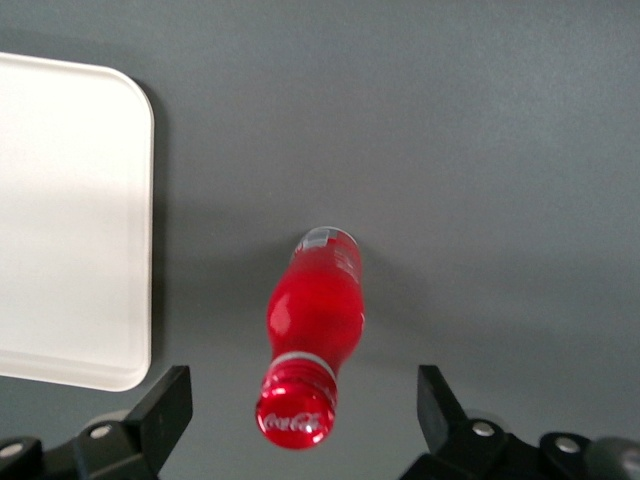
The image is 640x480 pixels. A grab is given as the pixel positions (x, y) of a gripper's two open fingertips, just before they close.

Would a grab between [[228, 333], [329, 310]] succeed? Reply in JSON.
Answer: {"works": false, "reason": "slips"}

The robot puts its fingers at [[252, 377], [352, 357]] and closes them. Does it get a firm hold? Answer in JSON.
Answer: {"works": true}

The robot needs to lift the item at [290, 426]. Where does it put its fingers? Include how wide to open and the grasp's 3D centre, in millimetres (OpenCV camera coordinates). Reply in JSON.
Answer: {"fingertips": [[244, 346], [365, 372]], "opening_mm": 51, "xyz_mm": [-8, 49, 158]}

